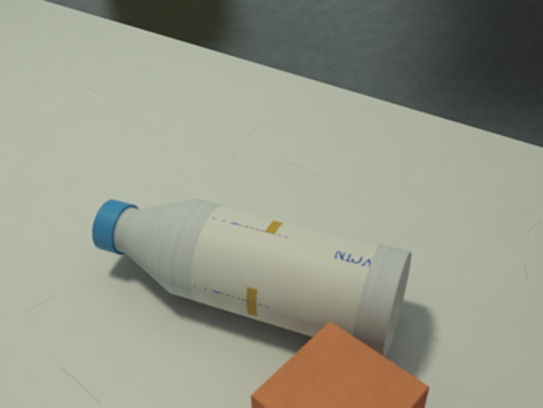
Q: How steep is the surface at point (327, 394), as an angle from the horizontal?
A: ~0 deg
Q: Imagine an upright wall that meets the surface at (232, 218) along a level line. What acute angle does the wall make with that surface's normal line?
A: ~7 deg
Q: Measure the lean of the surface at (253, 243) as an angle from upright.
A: ~70 deg
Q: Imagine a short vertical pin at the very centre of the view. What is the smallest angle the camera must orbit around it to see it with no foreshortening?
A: ~39 deg
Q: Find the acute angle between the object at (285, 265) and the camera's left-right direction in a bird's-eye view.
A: ~22 deg
